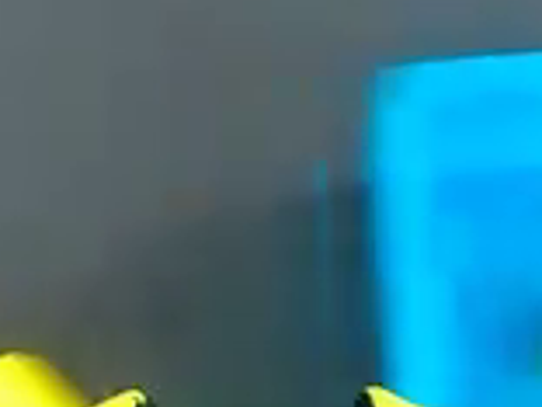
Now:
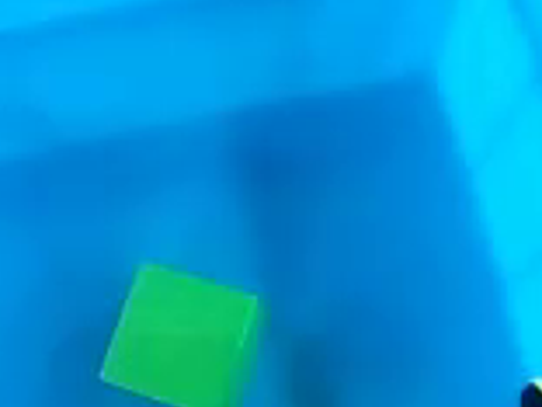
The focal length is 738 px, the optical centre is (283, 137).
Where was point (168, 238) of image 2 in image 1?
out of view
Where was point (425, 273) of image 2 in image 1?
out of view
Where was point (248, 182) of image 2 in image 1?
out of view
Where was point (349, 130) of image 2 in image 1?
out of view
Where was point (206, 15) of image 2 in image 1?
out of view
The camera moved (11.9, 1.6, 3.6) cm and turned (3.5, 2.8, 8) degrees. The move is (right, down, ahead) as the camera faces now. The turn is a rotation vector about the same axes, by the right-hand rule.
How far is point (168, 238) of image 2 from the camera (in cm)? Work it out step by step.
Match in image 1: out of view, so can't triangulate
Depth ~ 20.0 cm
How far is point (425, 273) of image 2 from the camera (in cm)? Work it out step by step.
Match in image 1: out of view, so can't triangulate
Depth ~ 19.4 cm
